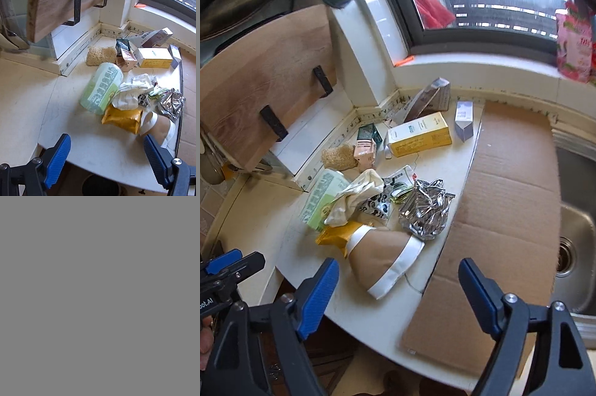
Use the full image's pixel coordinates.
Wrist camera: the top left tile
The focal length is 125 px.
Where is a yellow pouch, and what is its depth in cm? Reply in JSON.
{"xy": [123, 119], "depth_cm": 24.6}
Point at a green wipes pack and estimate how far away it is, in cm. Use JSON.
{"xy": [102, 88], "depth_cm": 24.6}
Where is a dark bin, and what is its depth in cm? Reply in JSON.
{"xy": [100, 189], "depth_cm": 74.1}
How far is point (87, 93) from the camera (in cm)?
24.4
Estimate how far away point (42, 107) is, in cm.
27.6
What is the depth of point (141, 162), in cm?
23.5
